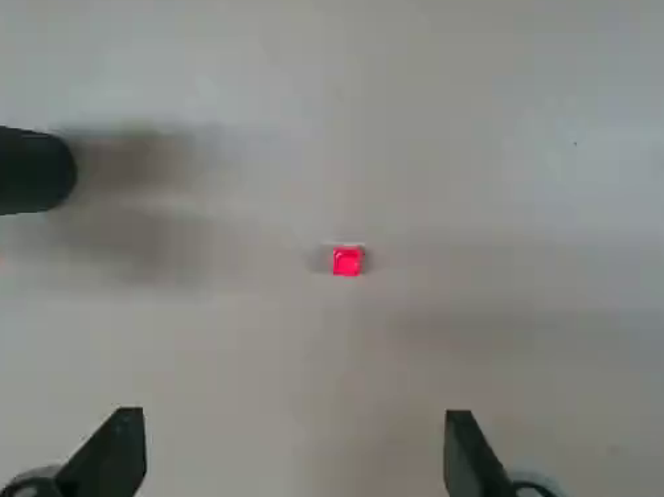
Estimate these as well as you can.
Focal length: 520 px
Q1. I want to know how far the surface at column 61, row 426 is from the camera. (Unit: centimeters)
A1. 65.7

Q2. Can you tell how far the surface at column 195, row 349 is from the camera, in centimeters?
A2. 64.3

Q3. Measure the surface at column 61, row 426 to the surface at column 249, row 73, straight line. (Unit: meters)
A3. 0.510

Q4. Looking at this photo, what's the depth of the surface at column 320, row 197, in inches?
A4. 24.4

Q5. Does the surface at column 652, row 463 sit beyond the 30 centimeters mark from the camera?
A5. Yes.

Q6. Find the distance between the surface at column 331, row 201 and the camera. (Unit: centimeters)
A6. 61.9

